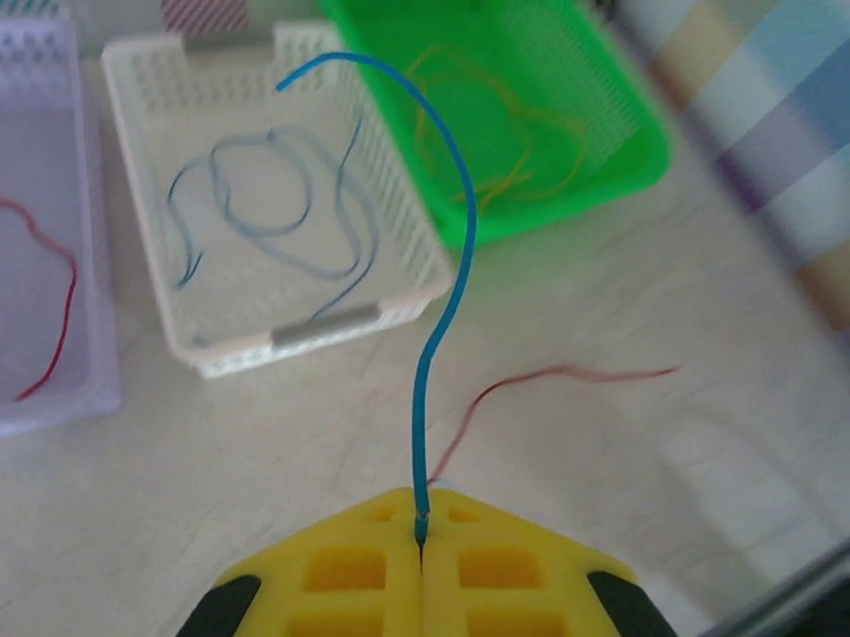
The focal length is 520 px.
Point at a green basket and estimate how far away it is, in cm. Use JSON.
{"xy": [559, 133], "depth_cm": 58.6}
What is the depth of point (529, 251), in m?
0.534
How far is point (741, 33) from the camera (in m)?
0.622
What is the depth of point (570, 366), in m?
0.492
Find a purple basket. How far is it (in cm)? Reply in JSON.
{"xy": [48, 122], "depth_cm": 47.8}
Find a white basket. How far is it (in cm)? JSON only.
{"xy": [183, 93], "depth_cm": 48.6}
